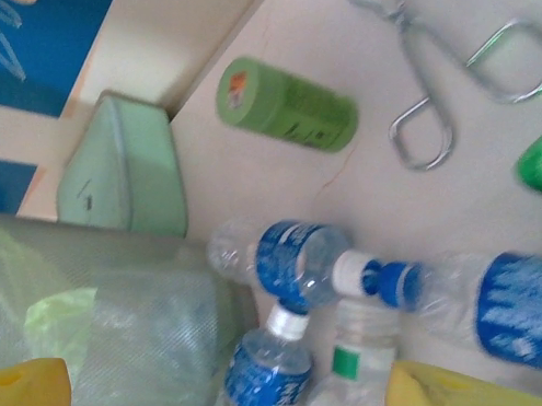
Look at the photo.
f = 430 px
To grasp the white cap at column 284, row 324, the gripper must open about 1.2 inches.
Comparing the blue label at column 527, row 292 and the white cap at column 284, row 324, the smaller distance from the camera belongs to the blue label.
